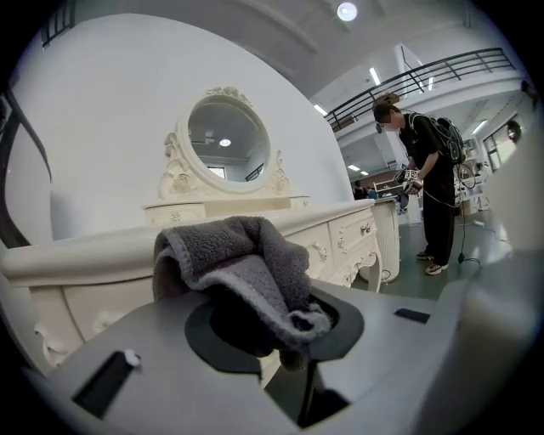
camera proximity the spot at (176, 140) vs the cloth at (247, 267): the cloth at (247, 267)
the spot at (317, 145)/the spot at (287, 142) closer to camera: the spot at (287, 142)
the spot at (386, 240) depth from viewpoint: 852 millimetres
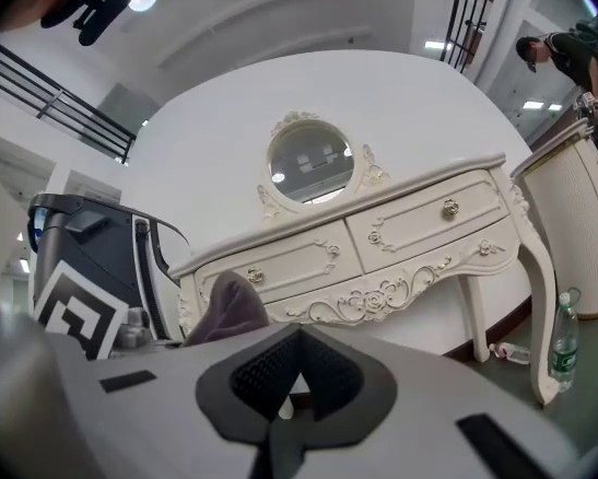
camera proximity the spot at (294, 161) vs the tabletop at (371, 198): the tabletop at (371, 198)
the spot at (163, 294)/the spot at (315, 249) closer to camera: the spot at (315, 249)
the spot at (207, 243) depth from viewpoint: 881 millimetres
